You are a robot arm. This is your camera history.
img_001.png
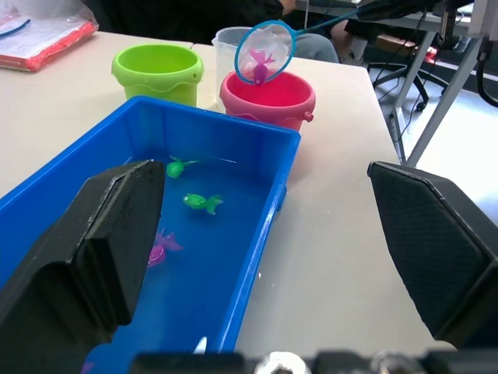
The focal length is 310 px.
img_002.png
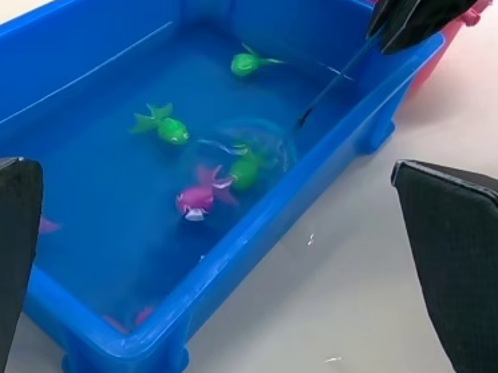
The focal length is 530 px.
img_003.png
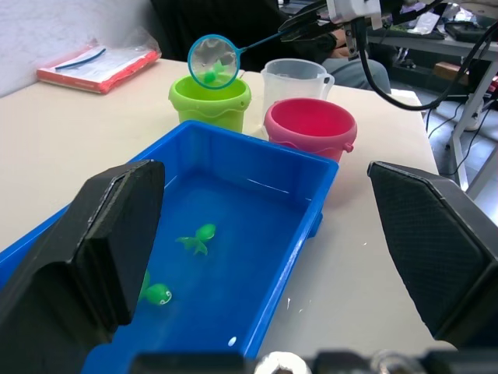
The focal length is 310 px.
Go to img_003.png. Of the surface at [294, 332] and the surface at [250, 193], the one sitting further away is the surface at [250, 193].
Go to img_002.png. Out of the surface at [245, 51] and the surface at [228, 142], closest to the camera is the surface at [228, 142].
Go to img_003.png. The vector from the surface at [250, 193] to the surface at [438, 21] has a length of one hundred five centimetres.
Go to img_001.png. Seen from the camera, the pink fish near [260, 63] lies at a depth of thirty-six centimetres.
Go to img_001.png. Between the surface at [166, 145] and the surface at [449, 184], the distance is thirty-one centimetres.
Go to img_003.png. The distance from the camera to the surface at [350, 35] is thirty-two centimetres.
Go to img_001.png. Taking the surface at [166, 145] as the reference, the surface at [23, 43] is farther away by twenty-three centimetres.
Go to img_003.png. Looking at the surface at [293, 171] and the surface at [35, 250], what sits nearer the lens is the surface at [35, 250].
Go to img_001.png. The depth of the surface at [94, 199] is six centimetres.
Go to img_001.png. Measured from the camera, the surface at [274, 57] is thirty-five centimetres away.
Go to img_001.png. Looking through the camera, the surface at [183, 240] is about twenty-seven centimetres away.
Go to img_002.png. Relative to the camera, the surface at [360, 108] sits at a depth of twenty-eight centimetres.
